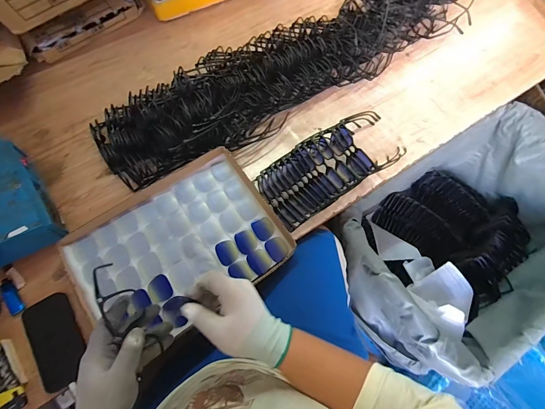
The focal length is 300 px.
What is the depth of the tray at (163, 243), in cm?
61.1
